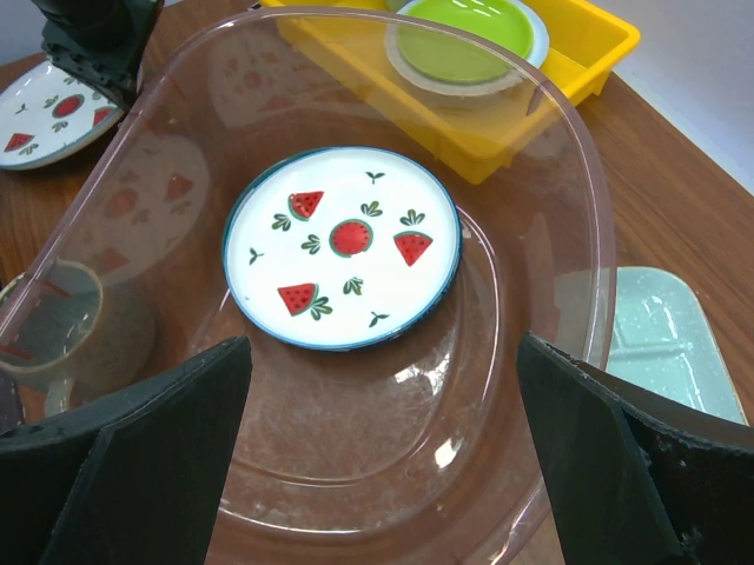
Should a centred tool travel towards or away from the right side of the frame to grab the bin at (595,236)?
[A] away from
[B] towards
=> [B]
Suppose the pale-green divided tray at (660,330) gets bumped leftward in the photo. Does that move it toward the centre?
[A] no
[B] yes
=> [B]
